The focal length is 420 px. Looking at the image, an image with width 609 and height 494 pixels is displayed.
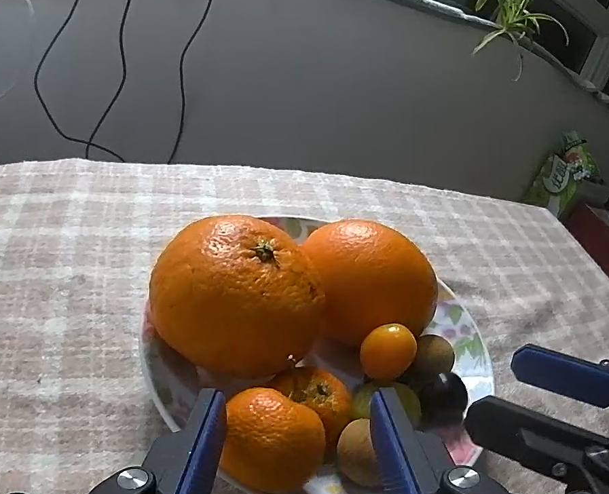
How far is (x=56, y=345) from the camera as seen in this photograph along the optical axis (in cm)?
17.8

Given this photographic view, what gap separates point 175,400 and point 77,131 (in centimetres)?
50.3

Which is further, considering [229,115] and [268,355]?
[229,115]

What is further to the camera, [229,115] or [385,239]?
[229,115]

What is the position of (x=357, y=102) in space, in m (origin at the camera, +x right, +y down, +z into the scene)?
(0.085, -0.236, 0.644)

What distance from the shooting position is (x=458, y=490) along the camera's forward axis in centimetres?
6.7

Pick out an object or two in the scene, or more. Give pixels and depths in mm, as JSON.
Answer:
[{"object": "flowered plate", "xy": [478, 364], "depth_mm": 204}, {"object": "mandarin", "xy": [273, 438], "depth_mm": 115}]

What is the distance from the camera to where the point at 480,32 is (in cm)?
61.1

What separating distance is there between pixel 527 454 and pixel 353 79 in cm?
60.5

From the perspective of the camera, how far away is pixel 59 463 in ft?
0.44

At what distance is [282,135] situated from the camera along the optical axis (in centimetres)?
64.8

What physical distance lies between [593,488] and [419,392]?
10.0 centimetres

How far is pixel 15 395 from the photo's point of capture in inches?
5.93

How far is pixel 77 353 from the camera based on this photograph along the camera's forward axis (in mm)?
179

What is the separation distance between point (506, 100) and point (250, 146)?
0.51m

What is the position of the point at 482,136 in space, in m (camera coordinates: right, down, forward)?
(0.356, -0.229, 0.769)

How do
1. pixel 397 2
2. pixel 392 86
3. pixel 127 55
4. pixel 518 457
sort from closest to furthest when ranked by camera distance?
pixel 518 457 < pixel 127 55 < pixel 397 2 < pixel 392 86

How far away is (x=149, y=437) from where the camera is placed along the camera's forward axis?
0.16 meters
